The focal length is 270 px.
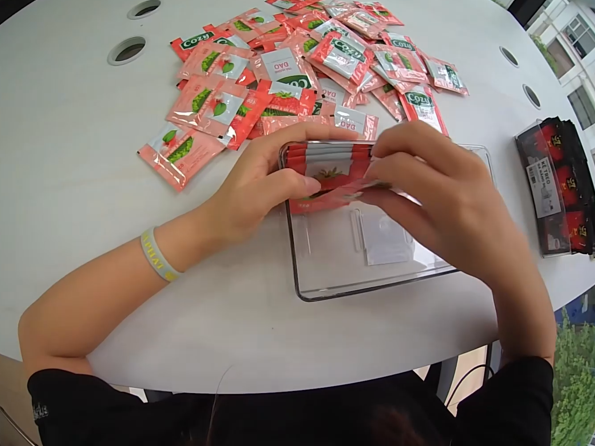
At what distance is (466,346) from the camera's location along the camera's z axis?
0.838 feet

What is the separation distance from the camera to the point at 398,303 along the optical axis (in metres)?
0.246

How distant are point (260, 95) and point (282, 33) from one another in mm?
125

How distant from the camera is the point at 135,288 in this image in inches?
7.20

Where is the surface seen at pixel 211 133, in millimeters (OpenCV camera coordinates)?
(-86, -94, 260)

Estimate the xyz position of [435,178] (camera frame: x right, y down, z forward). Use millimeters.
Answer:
(72, -24, 127)

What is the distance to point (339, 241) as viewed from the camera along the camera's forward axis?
0.259m

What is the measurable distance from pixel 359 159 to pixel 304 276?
114 millimetres

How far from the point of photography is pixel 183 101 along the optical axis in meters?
0.267

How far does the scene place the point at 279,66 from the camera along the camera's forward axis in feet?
0.902

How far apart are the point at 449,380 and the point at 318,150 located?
55.6cm

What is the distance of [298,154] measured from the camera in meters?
0.187

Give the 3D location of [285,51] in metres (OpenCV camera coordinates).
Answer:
(-0.008, -0.202, 0.275)

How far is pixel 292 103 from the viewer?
27.5cm

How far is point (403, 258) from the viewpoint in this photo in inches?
10.41
